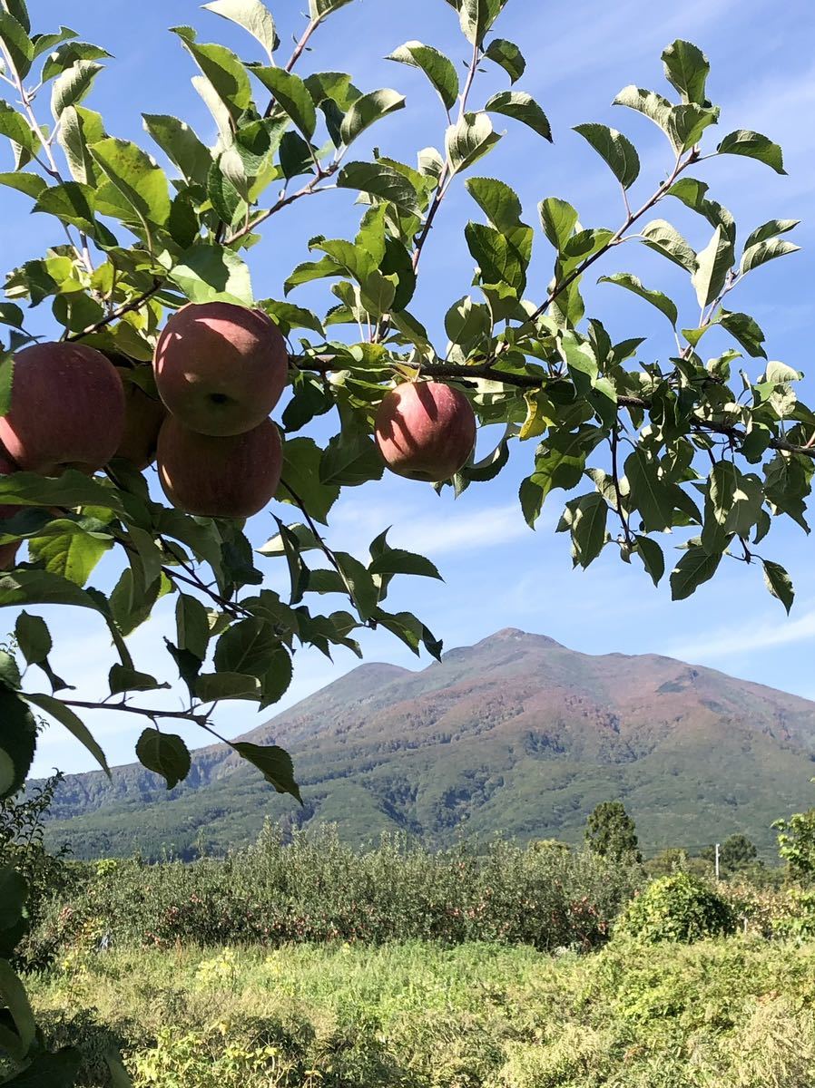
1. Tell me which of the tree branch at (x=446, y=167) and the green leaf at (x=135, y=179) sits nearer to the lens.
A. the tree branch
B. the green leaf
B
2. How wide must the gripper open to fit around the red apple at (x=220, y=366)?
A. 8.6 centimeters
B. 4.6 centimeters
A
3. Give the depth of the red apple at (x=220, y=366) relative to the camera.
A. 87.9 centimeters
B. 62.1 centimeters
A
